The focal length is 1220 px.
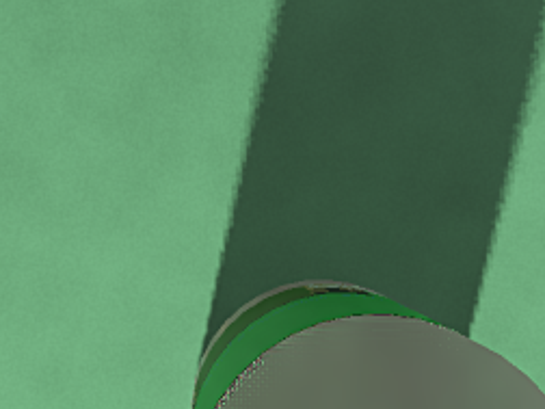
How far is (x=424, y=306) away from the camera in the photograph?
28.7cm

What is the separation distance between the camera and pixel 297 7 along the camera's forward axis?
285 millimetres

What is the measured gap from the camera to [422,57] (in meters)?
0.287

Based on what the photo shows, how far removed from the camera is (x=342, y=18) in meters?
0.286

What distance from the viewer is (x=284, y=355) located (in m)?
0.179

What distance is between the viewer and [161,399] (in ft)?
0.928
